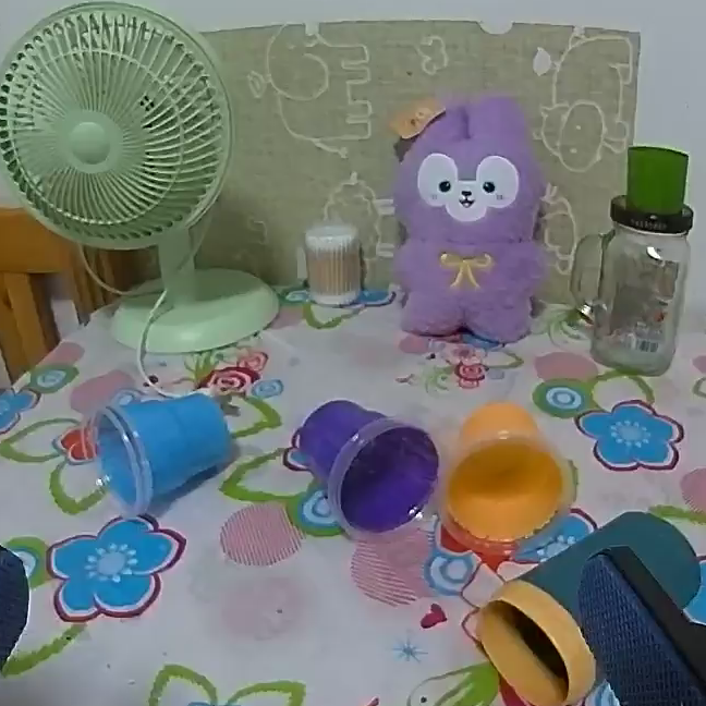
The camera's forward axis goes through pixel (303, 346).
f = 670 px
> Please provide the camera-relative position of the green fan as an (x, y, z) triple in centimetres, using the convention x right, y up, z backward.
(-14.9, 20.0, -48.3)
